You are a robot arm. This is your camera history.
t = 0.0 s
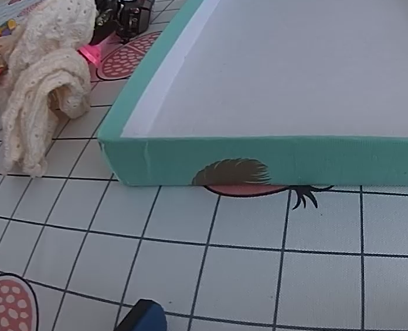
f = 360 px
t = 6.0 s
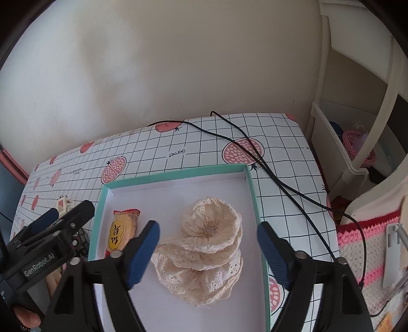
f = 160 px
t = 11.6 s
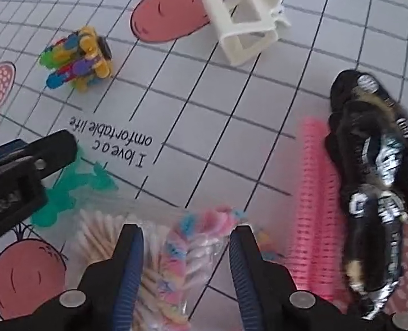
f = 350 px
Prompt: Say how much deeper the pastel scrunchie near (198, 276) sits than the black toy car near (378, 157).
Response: From the viewpoint, the pastel scrunchie near (198, 276) is farther than the black toy car near (378, 157) by approximately 0.037m.

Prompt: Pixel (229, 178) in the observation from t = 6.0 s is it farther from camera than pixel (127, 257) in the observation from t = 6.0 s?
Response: yes

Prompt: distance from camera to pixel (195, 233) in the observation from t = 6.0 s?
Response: Seen from the camera, pixel (195, 233) in the observation from t = 6.0 s lies at a depth of 0.155m.

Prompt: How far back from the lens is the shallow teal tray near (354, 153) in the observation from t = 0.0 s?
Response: The estimated depth of the shallow teal tray near (354, 153) in the observation from t = 0.0 s from the camera is 0.123m.

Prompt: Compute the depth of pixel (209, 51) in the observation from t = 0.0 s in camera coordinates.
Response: Pixel (209, 51) in the observation from t = 0.0 s appears at a camera distance of 0.236m.

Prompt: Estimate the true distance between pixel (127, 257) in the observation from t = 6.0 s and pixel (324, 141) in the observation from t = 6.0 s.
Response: Between pixel (127, 257) in the observation from t = 6.0 s and pixel (324, 141) in the observation from t = 6.0 s, the distance is 0.397m.

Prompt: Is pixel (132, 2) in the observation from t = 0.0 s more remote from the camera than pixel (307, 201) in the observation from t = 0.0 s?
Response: yes

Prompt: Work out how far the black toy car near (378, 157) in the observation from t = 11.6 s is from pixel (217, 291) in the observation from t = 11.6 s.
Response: As the crow flies, the black toy car near (378, 157) in the observation from t = 11.6 s to pixel (217, 291) in the observation from t = 11.6 s is 0.099m.

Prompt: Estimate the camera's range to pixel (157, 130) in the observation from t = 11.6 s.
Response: The camera is separated from pixel (157, 130) in the observation from t = 11.6 s by 0.202m.

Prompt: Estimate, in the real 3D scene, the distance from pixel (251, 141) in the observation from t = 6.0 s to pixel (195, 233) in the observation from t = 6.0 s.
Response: Measured in 3D, the distance from pixel (251, 141) in the observation from t = 6.0 s to pixel (195, 233) in the observation from t = 6.0 s is 0.182m.

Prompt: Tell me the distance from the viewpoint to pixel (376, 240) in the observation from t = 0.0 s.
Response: Relative to the camera, pixel (376, 240) in the observation from t = 0.0 s sits at a depth of 0.119m.

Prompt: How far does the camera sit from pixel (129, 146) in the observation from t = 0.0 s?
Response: The photo places pixel (129, 146) in the observation from t = 0.0 s at a depth of 0.143m.

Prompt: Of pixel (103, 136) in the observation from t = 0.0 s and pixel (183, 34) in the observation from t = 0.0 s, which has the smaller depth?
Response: Checking pixel (103, 136) in the observation from t = 0.0 s against pixel (183, 34) in the observation from t = 0.0 s, the one with less depth is pixel (103, 136) in the observation from t = 0.0 s.

